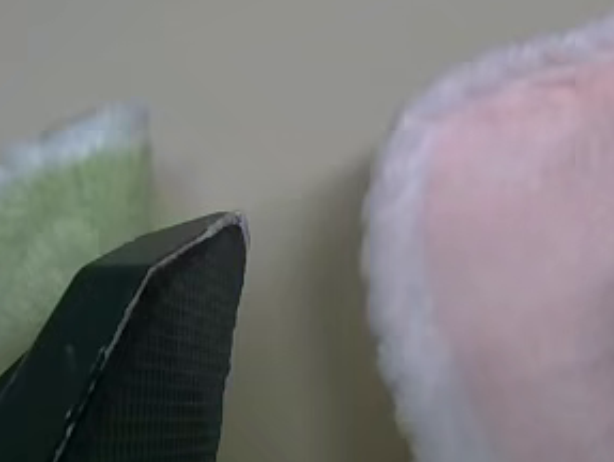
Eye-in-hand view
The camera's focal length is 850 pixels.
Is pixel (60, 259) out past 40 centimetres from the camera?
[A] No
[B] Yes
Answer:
A
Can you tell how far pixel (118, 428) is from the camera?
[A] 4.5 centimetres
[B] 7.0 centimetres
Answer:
B
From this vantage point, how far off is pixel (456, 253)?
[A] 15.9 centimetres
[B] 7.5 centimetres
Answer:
A
